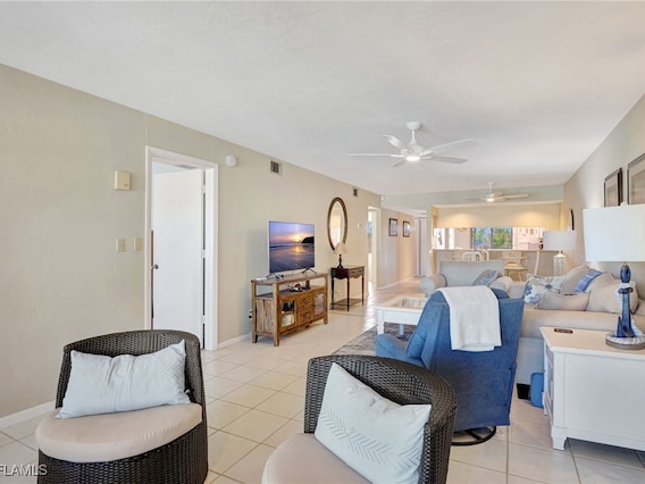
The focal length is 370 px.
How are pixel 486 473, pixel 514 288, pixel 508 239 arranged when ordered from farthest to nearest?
pixel 508 239
pixel 514 288
pixel 486 473

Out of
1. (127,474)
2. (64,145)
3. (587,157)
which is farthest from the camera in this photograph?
(587,157)

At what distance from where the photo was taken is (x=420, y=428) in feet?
3.88

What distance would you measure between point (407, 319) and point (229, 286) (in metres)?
2.13

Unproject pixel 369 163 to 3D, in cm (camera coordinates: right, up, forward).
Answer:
(71, 118, 543)

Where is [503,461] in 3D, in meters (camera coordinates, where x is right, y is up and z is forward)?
(1.03, -1.25, 2.06)

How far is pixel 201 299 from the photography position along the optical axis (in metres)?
4.26

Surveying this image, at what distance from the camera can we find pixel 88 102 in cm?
303

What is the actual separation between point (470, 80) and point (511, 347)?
189 centimetres

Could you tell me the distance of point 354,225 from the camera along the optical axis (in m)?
7.77

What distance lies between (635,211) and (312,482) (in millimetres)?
2269

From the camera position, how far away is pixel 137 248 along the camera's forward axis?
11.1ft

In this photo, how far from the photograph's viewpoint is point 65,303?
288 cm

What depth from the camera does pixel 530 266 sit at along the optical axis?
860cm

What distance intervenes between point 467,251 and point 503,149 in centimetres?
459

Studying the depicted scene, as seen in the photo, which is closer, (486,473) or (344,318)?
(486,473)

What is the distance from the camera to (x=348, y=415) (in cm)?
137

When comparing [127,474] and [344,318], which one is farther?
[344,318]

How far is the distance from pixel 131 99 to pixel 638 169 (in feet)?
14.0

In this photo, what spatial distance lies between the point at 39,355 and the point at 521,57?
3.93m

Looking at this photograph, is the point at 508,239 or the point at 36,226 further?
the point at 508,239

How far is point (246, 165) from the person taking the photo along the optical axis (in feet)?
15.4

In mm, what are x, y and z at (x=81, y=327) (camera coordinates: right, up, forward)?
(-1926, -685, 2989)
